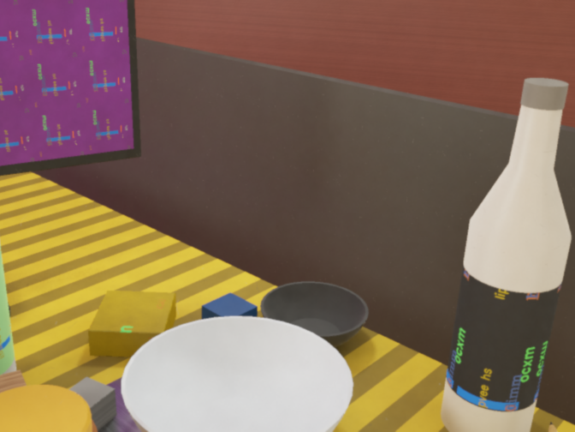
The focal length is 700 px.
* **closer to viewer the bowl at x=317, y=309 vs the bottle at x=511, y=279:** the bottle
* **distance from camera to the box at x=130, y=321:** 696 mm
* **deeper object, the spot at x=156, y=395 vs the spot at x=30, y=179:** the spot at x=30, y=179
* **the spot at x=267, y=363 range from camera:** 654 mm
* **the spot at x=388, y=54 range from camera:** 2585 mm
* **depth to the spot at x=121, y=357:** 692 mm
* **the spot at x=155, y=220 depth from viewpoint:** 1353 mm
